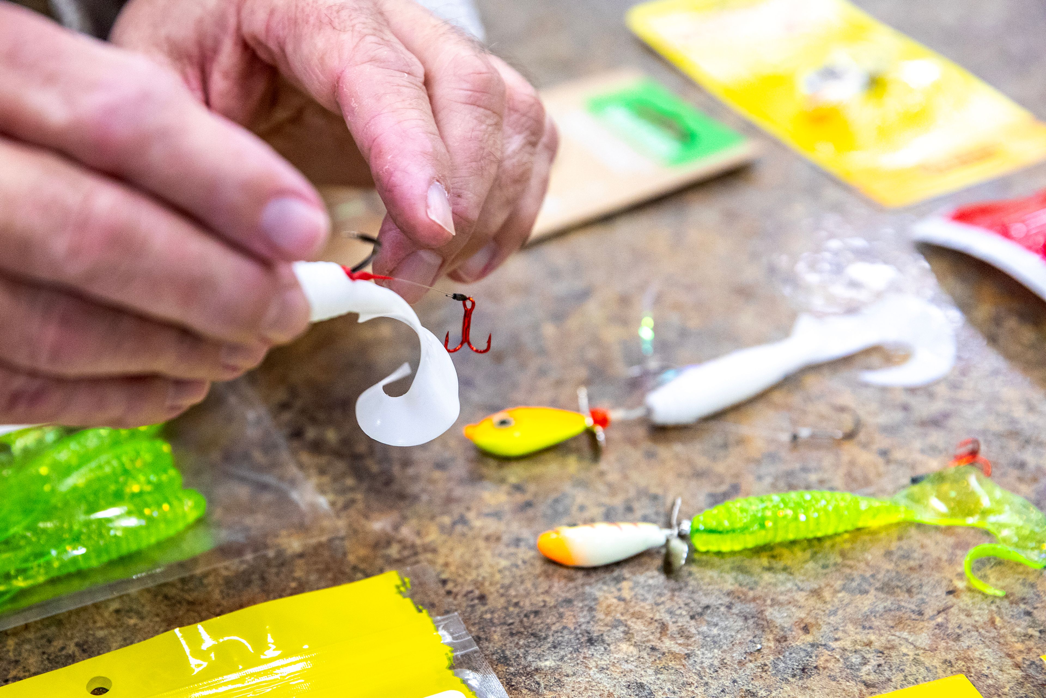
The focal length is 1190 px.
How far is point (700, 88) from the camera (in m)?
0.387
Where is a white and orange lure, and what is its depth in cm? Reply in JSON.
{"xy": [613, 542], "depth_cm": 23.4}
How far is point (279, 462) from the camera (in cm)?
26.2
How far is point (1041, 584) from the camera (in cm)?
23.2
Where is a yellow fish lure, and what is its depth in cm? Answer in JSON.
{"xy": [532, 429], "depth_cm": 25.8}
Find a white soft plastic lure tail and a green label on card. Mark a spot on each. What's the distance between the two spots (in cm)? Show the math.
White soft plastic lure tail: pixel (813, 351), depth ≈ 28.0 cm
Green label on card: pixel (661, 123), depth ≈ 36.3 cm
Gap in the image plane ≈ 7.4 cm
Depth gap = 36.3 − 28.0 = 8.3 cm
Total distance = √(gap in the image plane² + depth gap²) = √(7.4² + 8.3²) = 11.1 cm
